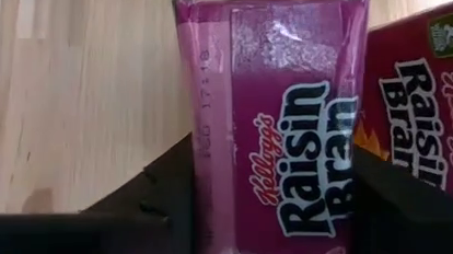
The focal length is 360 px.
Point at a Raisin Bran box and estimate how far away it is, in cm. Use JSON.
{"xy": [280, 110], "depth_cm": 6.9}
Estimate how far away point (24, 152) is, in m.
0.22
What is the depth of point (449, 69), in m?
0.10
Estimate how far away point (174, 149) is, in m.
0.09
